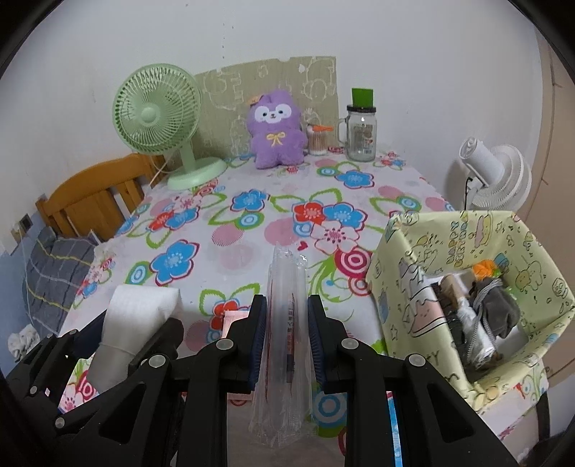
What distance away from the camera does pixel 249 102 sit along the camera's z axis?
0.518 m

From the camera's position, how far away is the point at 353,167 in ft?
1.571

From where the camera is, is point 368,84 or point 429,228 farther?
point 368,84

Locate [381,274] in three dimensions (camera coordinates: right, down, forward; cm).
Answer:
(8.6, 2.6, 18.6)

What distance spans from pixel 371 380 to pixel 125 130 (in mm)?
566

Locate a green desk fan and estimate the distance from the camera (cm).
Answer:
[157, 115], 33.4 cm

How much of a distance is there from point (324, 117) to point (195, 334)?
2.019ft

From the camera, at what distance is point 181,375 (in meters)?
0.064

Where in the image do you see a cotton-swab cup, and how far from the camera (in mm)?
[318,142], 530 mm

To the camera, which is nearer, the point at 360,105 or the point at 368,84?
the point at 360,105

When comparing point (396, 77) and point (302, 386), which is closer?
point (302, 386)

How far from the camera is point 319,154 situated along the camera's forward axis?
0.556 m

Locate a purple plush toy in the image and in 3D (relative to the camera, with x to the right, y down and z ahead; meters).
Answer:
[274, 129], at (-0.026, -0.275, 0.471)

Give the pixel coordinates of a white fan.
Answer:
(500,176)

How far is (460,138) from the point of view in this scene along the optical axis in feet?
1.774

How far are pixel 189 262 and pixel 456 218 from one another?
1.100ft

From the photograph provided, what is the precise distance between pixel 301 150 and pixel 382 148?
0.273m

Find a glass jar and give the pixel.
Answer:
(361, 133)

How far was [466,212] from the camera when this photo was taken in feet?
0.529

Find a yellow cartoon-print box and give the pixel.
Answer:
[406,273]

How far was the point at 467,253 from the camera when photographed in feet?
0.610

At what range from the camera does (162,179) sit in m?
0.594

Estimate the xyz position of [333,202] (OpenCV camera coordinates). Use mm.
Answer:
(82, -77, 374)
